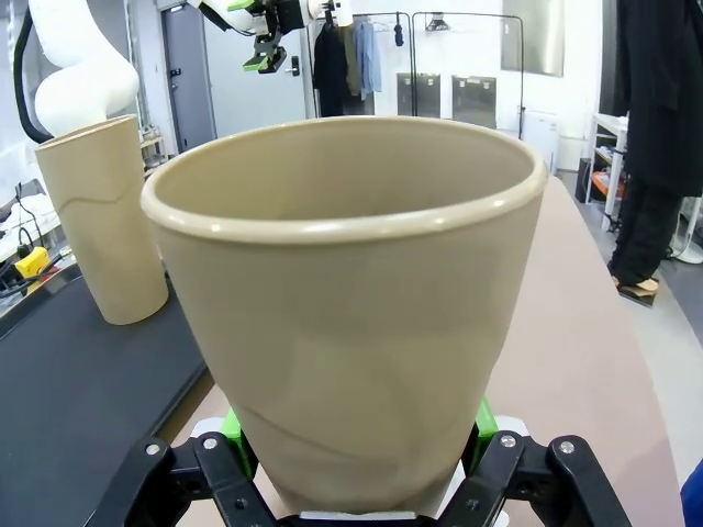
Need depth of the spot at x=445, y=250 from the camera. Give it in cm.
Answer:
Roughly 6cm from the viewpoint.
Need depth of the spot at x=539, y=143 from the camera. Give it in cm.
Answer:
Roughly 317cm from the viewpoint.
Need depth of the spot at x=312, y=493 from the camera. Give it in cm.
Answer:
Roughly 10cm from the viewpoint.
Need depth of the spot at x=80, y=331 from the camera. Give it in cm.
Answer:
Roughly 28cm from the viewpoint.
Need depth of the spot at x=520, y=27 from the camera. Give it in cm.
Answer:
Roughly 283cm from the viewpoint.
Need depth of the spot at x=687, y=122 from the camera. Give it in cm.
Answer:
Roughly 112cm from the viewpoint.
